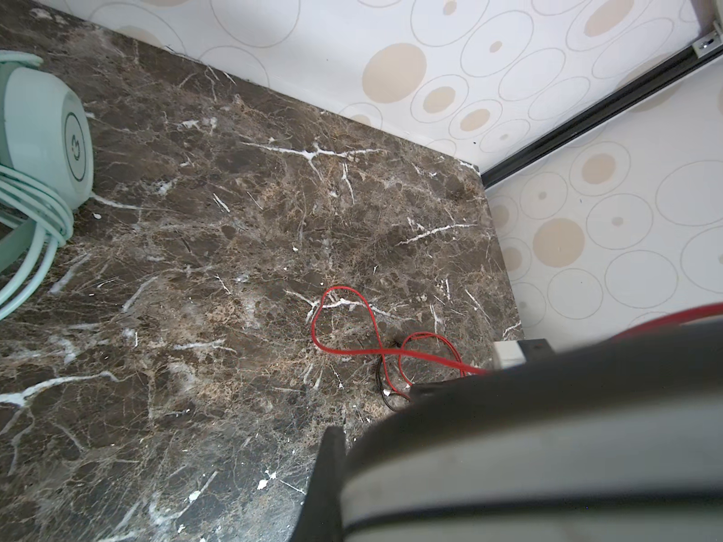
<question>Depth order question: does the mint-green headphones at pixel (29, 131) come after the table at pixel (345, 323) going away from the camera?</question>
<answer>no</answer>
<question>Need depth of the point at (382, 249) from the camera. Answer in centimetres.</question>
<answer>about 50.5 centimetres</answer>
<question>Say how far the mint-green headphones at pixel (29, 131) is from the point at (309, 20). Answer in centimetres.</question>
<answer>about 32.4 centimetres</answer>
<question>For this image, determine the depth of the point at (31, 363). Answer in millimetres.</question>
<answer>about 236 millimetres</answer>
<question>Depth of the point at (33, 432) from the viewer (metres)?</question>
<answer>about 0.227 metres</answer>
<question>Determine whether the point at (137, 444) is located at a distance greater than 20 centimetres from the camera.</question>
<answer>yes</answer>
